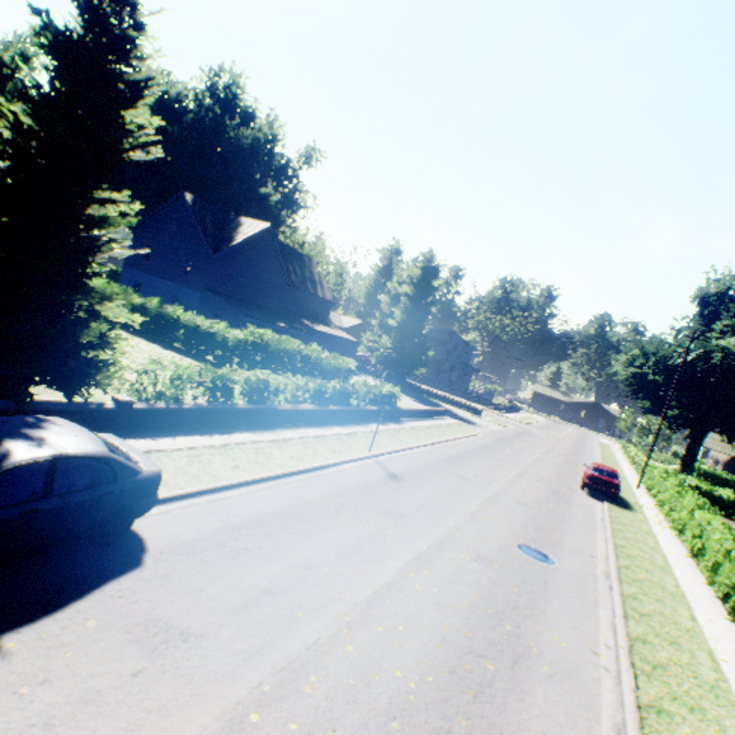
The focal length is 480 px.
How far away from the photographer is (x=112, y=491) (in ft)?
24.4

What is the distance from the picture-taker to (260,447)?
1520cm

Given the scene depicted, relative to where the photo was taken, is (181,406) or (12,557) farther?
(181,406)

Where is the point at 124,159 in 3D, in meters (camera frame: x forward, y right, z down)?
(10.66, -5.41, -4.64)

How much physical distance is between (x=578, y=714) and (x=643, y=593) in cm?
750

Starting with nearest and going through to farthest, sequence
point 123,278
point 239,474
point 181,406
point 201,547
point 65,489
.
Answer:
1. point 65,489
2. point 201,547
3. point 239,474
4. point 181,406
5. point 123,278

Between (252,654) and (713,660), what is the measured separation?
10.4 m

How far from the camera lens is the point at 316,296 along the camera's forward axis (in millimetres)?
53447

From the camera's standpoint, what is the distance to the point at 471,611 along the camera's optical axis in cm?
954

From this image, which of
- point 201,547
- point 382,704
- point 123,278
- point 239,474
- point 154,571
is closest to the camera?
point 382,704

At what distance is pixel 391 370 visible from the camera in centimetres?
5392

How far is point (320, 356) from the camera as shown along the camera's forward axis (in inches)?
1037

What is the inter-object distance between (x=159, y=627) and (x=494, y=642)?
572 cm

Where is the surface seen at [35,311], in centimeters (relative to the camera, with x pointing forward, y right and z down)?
(1092, -753, -127)

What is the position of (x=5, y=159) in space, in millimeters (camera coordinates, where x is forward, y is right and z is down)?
(9998, -7564, -4350)

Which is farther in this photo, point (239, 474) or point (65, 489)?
point (239, 474)

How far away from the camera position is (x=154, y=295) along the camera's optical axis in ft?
138

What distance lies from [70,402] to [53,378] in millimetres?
685

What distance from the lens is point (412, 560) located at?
36.0ft

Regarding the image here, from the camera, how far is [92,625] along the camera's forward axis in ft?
19.9

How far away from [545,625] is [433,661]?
363cm

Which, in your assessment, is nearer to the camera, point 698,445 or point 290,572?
point 290,572

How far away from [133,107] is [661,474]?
117 ft
